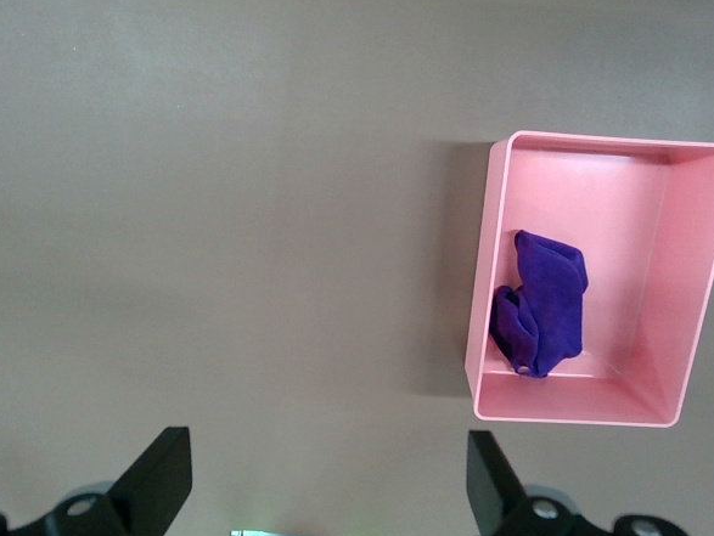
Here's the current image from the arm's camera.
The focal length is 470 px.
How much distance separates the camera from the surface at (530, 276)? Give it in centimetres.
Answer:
56.1 cm.
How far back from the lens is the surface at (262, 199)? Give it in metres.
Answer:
0.578 m.
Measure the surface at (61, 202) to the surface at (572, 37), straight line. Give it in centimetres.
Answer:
63.8 cm.
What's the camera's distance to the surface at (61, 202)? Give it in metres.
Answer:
0.582 m.
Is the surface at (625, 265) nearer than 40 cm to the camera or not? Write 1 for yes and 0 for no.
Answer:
0
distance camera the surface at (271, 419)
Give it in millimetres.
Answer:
654 mm.
